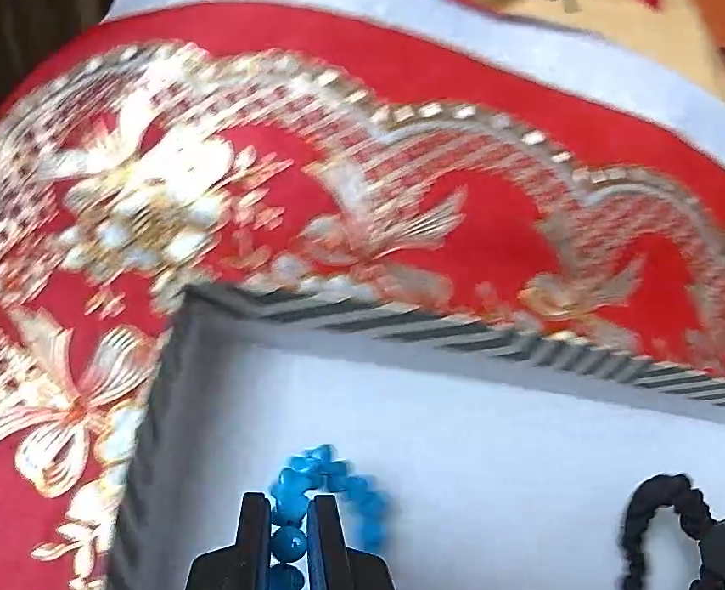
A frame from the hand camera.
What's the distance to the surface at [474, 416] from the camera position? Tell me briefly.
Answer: Depth: 7.7 in.
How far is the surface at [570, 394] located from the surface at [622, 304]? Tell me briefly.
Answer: Roughly 2.9 in.
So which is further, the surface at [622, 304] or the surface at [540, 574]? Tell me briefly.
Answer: The surface at [622, 304], it's more distant.
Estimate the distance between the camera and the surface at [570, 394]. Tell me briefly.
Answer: Maybe 8.2 in.
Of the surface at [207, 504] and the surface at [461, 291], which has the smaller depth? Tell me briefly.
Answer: The surface at [207, 504], it seems.
